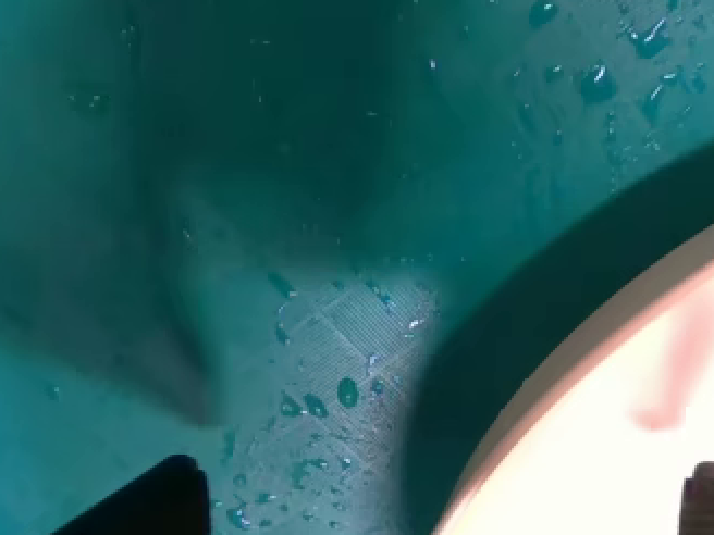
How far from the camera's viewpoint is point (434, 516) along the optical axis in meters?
0.115

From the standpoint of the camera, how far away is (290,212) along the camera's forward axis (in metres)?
0.094

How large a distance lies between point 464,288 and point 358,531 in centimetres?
4.8

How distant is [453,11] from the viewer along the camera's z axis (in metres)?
0.081

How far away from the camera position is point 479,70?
0.084 metres

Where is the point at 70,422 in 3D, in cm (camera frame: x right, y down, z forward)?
(-4.2, 2.3, 11.1)

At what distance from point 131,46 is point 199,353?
4.2cm

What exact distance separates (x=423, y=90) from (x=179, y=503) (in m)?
0.058

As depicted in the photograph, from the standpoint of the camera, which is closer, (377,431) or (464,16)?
(464,16)

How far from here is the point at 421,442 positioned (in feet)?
0.356

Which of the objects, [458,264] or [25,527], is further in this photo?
[25,527]

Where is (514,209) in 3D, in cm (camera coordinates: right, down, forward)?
(2.1, -0.8, 9.1)

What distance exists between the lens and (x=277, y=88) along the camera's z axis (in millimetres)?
87

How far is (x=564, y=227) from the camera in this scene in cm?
9.2

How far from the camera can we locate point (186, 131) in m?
0.091
